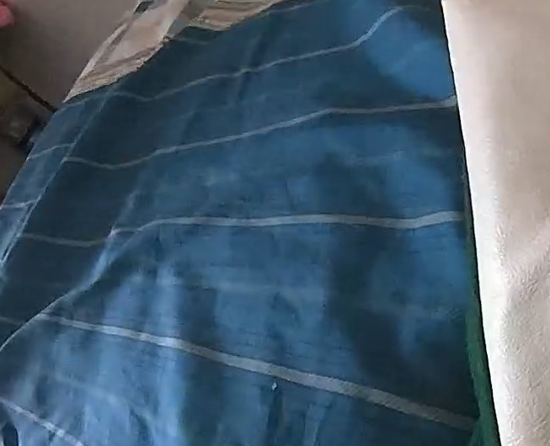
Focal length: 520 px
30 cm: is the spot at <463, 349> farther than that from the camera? No.
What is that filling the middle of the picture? It is a blue fabric sheet with thin pale stripes.
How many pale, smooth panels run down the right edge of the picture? One
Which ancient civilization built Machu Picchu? The Inca
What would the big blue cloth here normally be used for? Covering a bed
